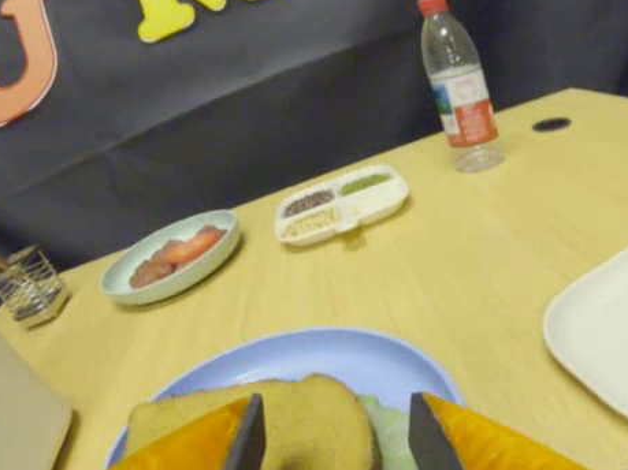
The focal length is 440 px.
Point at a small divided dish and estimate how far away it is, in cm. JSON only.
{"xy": [319, 212], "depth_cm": 52.1}
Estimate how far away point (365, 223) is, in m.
0.47
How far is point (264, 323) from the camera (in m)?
0.35
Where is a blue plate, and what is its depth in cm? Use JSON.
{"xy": [363, 358], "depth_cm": 24.0}
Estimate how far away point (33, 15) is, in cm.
65.1
